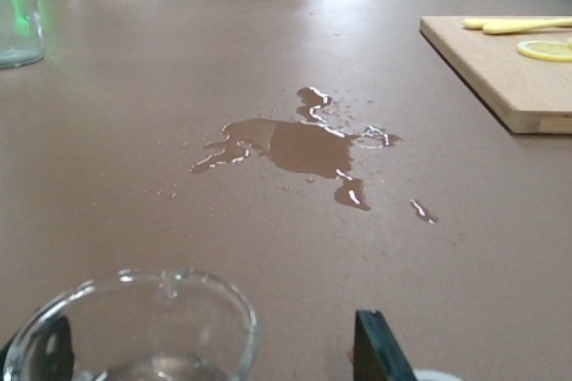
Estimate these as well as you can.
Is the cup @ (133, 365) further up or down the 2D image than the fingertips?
down

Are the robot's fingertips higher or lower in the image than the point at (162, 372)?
higher

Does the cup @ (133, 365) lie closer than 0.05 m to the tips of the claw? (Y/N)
Y

